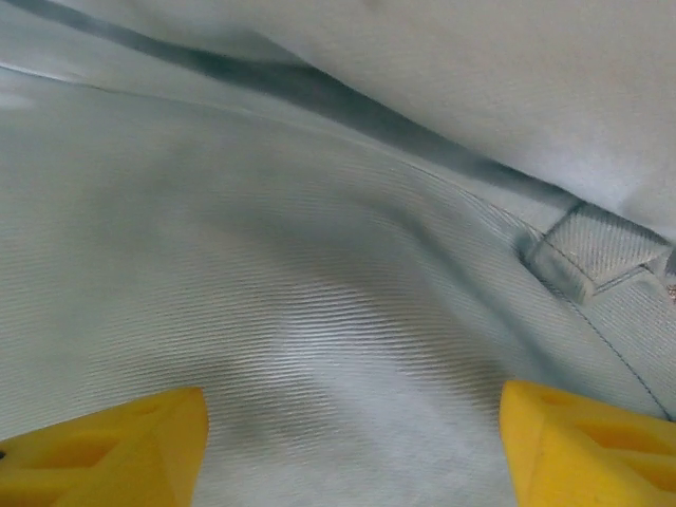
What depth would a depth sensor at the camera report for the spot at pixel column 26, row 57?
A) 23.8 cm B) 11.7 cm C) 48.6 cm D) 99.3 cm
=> B
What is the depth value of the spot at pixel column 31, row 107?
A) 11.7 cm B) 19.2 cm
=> A
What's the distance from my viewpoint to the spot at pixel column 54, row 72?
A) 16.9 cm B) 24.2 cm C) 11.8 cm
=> C
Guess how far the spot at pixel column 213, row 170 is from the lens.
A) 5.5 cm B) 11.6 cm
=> B
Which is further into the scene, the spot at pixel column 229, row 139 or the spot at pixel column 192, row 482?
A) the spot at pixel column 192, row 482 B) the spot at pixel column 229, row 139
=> B
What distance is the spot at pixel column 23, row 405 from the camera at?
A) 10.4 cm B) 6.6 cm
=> A
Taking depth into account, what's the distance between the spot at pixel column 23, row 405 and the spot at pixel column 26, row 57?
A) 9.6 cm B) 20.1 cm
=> A
